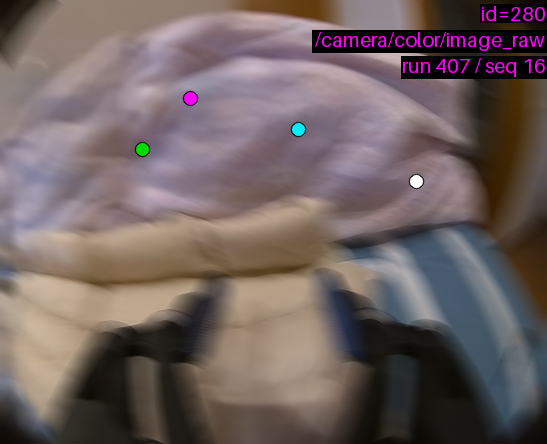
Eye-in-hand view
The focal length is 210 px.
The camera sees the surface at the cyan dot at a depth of 0.18 metres.
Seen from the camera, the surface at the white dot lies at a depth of 0.20 metres.
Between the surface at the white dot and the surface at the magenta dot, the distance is 0.26 metres.
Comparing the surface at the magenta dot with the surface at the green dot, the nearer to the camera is the surface at the magenta dot.
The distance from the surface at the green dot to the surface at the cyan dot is 0.20 metres.
